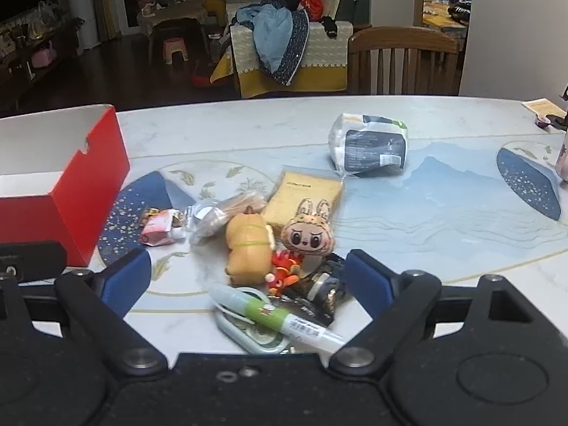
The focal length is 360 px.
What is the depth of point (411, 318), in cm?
6.9
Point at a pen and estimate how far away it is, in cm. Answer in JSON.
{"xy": [281, 316], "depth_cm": 28.4}
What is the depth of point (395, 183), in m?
0.47
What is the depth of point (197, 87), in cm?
274.9
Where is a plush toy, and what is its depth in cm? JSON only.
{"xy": [247, 242], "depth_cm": 34.2}
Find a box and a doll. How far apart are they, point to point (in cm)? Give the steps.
Box: at (63, 196), depth ~ 34.5 cm
Doll: at (308, 233), depth ~ 34.2 cm
Gap in the image plane ~ 25.4 cm
Depth gap = 34.5 - 34.2 = 0.3 cm
Total distance = sqrt(gap in the image plane**2 + depth gap**2) = sqrt(25.4**2 + 0.3**2) = 25.4 cm
